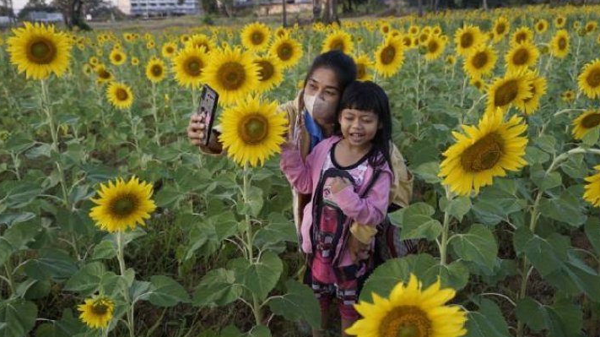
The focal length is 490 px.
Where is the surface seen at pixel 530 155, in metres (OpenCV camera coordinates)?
(0.98, -0.05, 2.07)

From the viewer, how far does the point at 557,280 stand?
1823 mm

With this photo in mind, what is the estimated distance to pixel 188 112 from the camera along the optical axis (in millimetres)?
4517

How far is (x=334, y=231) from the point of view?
2062 millimetres

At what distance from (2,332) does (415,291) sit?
5.71 ft

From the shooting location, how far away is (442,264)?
1.68 m

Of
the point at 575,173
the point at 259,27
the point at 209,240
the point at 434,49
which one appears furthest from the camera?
the point at 434,49

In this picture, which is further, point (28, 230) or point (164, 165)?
point (164, 165)

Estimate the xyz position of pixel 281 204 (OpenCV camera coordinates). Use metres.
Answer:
(-0.11, 0.21, 2.77)

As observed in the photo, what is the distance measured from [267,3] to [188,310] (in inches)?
2499

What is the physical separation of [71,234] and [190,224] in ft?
3.15

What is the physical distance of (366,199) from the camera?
75.0 inches

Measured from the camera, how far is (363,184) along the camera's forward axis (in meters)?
1.98

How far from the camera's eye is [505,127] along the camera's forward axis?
152 cm

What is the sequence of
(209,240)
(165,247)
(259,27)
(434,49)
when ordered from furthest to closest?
1. (434,49)
2. (259,27)
3. (165,247)
4. (209,240)

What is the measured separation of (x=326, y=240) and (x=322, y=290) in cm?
33

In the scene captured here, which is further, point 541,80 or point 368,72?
point 368,72

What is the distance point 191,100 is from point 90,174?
2.48 m

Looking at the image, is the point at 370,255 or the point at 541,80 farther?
the point at 541,80

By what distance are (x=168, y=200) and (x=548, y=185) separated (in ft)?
5.87

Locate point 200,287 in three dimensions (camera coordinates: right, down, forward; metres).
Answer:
(-0.42, 0.51, 2.08)

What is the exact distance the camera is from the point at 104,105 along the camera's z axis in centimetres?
577

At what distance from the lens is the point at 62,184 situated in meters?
2.81
